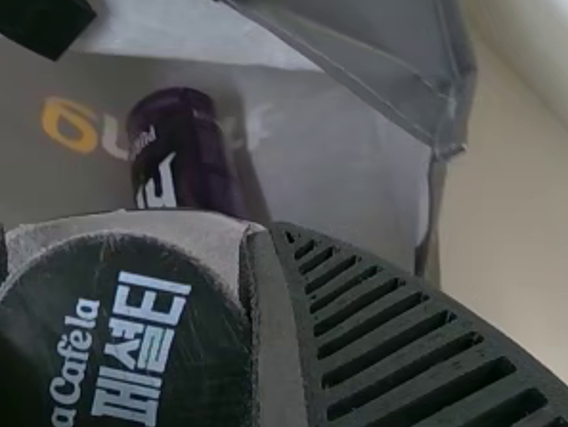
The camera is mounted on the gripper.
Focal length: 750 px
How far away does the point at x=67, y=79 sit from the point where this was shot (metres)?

Depth: 0.428m.

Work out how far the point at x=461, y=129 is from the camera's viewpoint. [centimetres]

Maybe 21.2cm.

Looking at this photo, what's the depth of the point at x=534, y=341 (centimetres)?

That's 42.1cm.

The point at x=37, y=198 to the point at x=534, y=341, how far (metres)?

Roughly 0.277m in a straight line.

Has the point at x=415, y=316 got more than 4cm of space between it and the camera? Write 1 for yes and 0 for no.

1

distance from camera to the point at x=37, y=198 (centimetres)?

The depth is 39.6cm.

